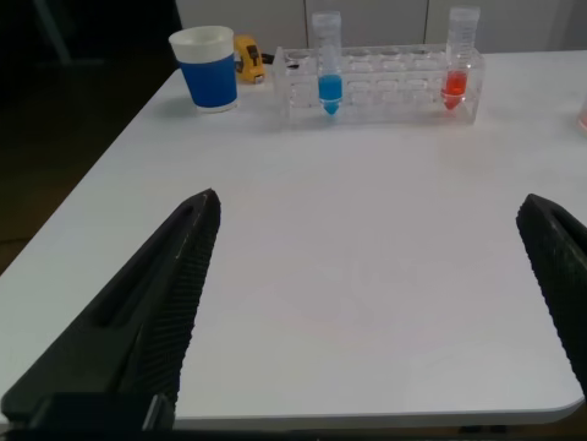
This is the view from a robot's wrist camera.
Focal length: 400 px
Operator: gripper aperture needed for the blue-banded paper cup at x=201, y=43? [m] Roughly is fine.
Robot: Approx. 0.06 meters.
